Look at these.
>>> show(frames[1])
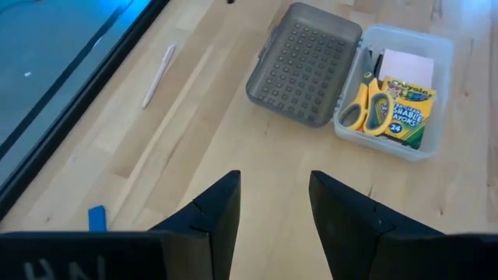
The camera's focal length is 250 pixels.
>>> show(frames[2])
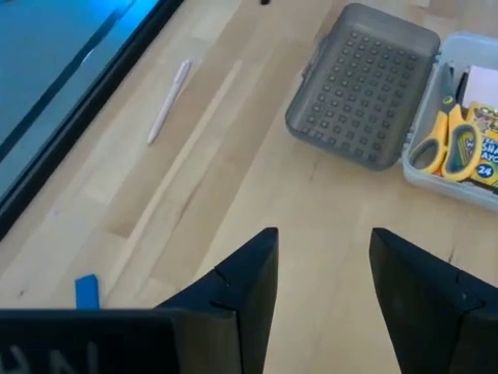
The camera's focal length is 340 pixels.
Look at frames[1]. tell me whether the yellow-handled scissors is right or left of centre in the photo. right
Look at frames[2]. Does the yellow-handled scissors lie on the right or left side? right
